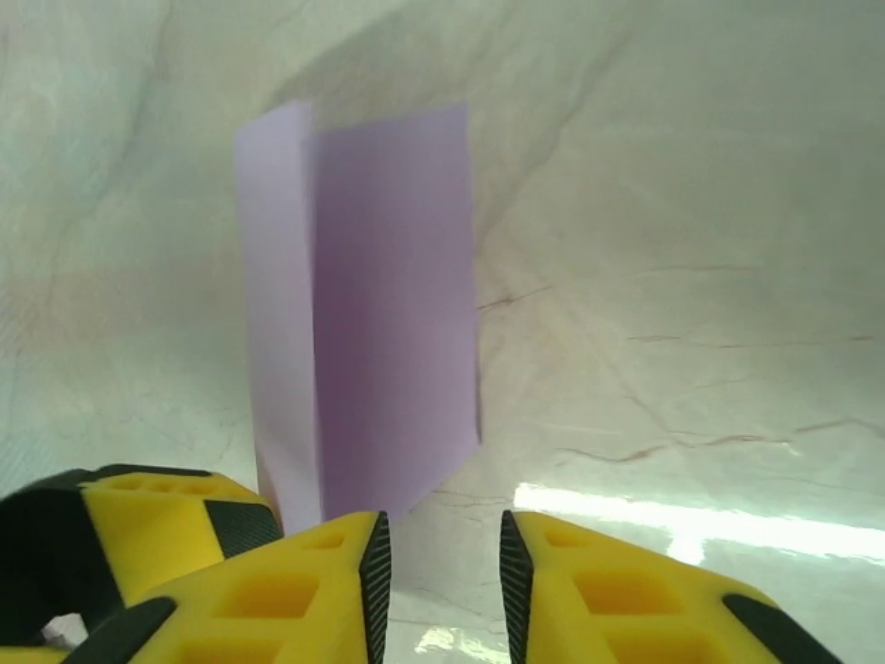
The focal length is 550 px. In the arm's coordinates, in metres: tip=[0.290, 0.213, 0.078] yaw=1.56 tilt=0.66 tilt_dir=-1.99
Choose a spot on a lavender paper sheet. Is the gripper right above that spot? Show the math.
Lavender paper sheet: at (374, 422)
Spot straight below the gripper: (589, 418)
Gap right in the image ≈ -0.066 m
Gap up in the image ≈ -0.011 m
Image right, in the arm's axes = (cos(yaw), sin(yaw)) = (cos(1.56), sin(1.56)) = (0.011, 1.000)
Image up, in the arm's axes = (-sin(yaw), cos(yaw)) = (-1.000, 0.011)
Move = gap right · image right + gap up · image up = -0.066 · (0.011, 1.000) + (-0.011) · (-1.000, 0.011) = (0.010, -0.066) m
Target = tip + move = (0.290, 0.213) + (0.010, -0.066) = (0.300, 0.147) m
Length of the move = √(0.010² + (-0.066)²) = 0.067 m
Lined up (within 0.02 m)? 0.067 ≥ 0.02, so no
